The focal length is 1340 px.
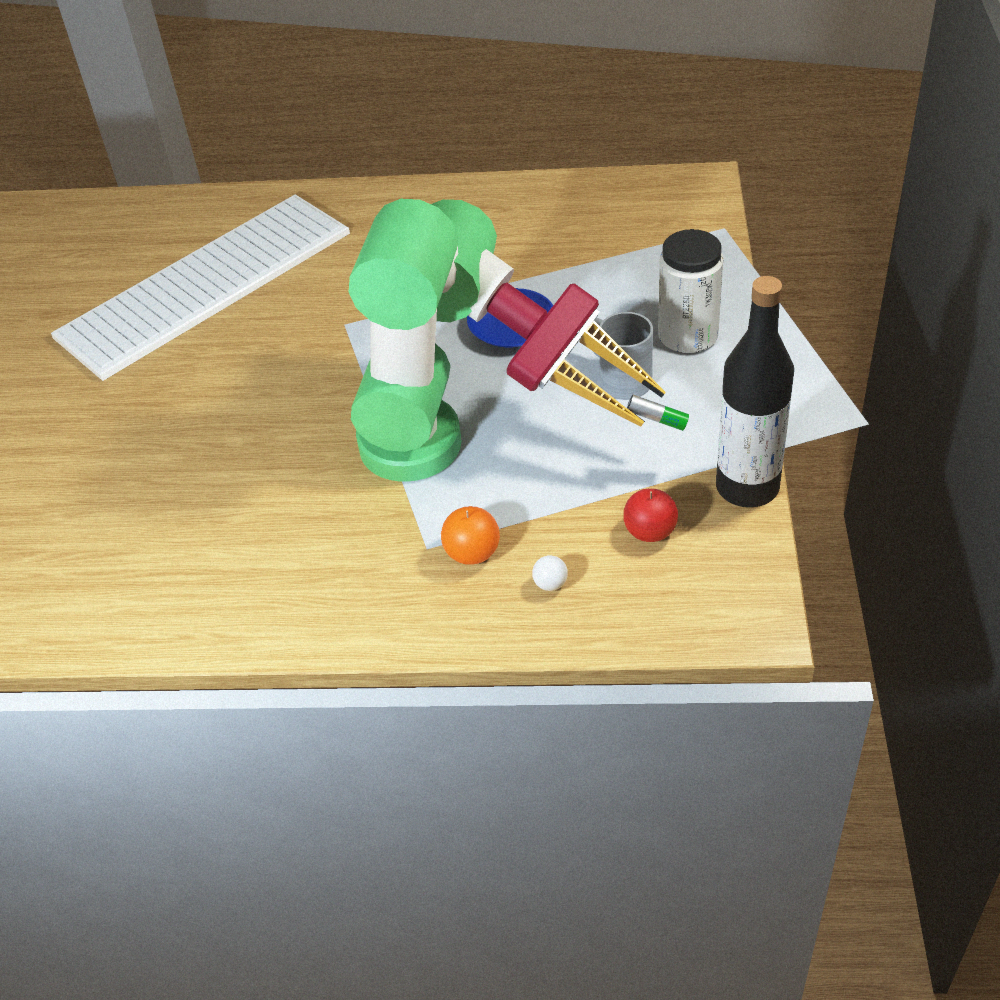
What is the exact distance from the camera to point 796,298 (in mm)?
3111

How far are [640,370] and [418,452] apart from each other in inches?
11.30

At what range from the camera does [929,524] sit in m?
1.970

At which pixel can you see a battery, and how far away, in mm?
[658,412], 1546 mm

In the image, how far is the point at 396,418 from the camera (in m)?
1.575

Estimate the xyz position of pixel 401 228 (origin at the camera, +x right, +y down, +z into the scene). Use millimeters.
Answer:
(-105, -290, 1433)

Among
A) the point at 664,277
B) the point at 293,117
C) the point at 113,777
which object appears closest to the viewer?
the point at 113,777

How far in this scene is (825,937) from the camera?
2.081m

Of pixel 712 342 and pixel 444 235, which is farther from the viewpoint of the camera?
pixel 712 342

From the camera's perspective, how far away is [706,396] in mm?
1709

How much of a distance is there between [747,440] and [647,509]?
13.5 cm

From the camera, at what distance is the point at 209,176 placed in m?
3.622

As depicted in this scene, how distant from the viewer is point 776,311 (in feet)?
4.575

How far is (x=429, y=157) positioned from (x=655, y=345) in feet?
6.574

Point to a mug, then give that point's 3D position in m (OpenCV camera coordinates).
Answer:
(637,347), at (0.170, -0.188, 1.653)

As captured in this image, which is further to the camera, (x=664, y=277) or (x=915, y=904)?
(x=915, y=904)

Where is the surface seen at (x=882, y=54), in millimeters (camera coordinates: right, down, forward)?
(1063, -1238, 3722)

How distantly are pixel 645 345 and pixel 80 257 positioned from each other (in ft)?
2.938

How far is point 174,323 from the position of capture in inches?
73.17
